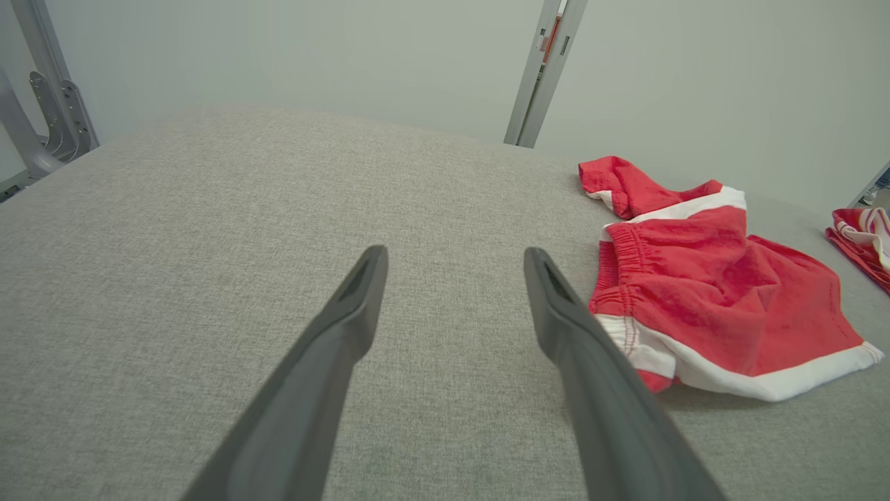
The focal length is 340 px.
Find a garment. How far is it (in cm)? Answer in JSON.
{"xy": [702, 292], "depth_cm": 19.9}
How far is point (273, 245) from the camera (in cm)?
23.2
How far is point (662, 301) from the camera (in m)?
0.182
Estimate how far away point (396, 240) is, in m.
0.257
